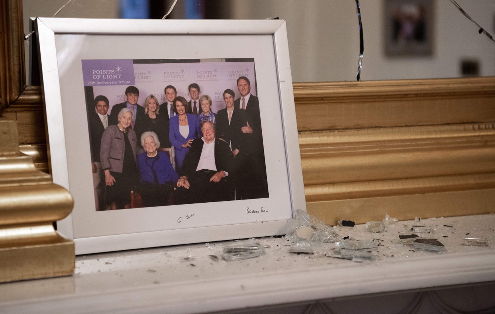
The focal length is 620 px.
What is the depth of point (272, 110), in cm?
97.3
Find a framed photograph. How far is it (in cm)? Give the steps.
Position in the image: (145, 121)
Edge pixels: (42, 89), (300, 170)
Size in the image = sqrt((300 - 42)^2 + (170 - 89)^2) = 270 px
True size ≈ 40.1 cm
Distance from the camera = focal length * true size / size in the image = 620 * 40.1 / 270 = 92.1 cm
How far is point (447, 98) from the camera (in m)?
1.124
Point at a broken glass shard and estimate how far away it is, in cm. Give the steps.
Position in the image: (352, 255)
Edge pixels: (328, 253), (376, 257)
Size in the image = sqrt((376 - 328)^2 + (257 - 253)^2) = 48 px
True size ≈ 6.2 cm
Distance from the camera = focal length * true size / size in the image = 620 * 6.2 / 48 = 80.1 cm
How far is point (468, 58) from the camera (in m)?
1.140
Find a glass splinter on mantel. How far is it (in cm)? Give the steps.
Position in the image: (311, 230)
Edge pixels: (295, 226), (340, 237)
Size in the image = sqrt((340 - 295)^2 + (237 - 226)^2) = 46 px
True size ≈ 6.9 cm
Distance from the camera = focal length * true size / size in the image = 620 * 6.9 / 46 = 93.0 cm
